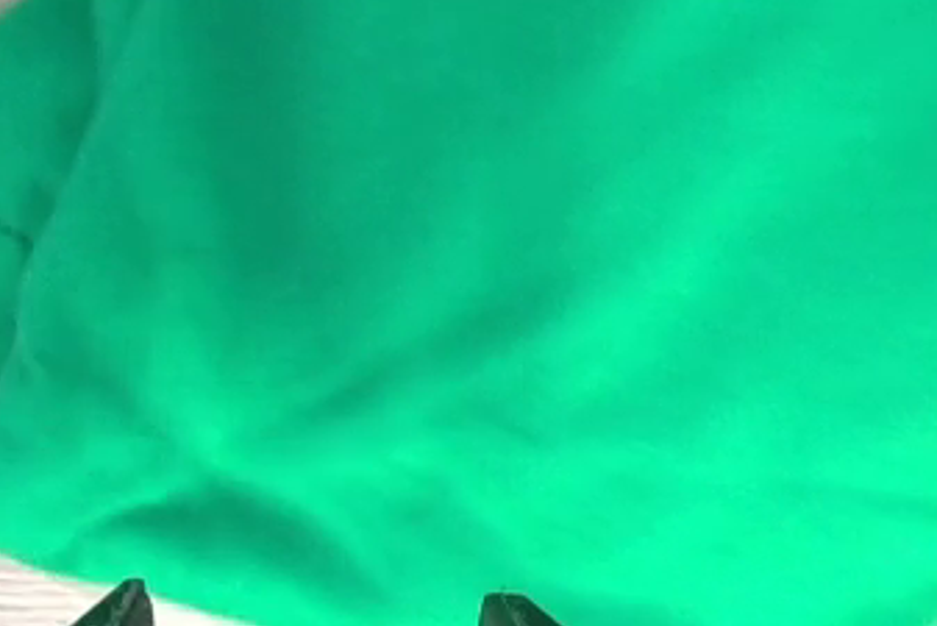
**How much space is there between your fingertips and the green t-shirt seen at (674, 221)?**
About 0.086 metres.

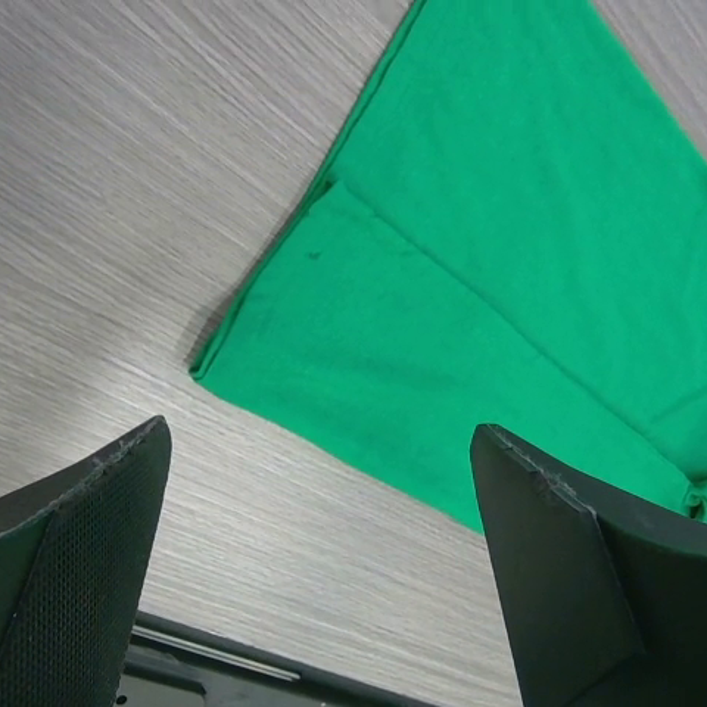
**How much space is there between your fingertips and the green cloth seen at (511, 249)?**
About 0.254 metres.

